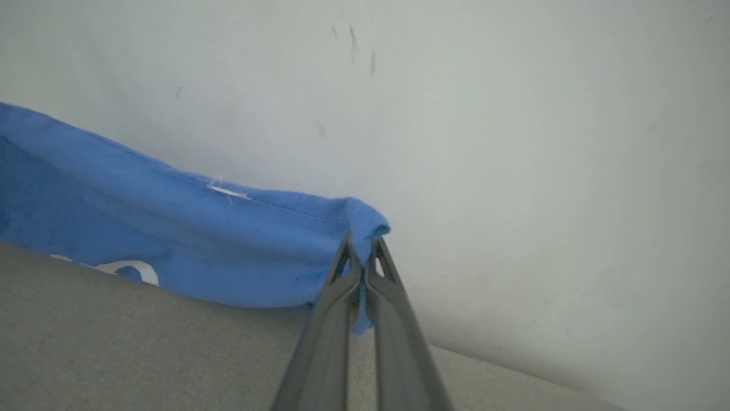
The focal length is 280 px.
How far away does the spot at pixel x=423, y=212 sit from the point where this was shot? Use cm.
about 30.6 cm
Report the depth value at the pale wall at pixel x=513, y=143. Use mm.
about 247 mm
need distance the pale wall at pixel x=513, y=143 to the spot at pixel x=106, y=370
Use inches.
about 13.3 in
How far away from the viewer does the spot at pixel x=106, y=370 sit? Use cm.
about 16.0 cm
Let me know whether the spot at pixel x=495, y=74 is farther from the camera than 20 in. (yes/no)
no
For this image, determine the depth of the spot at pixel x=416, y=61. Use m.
about 0.233 m
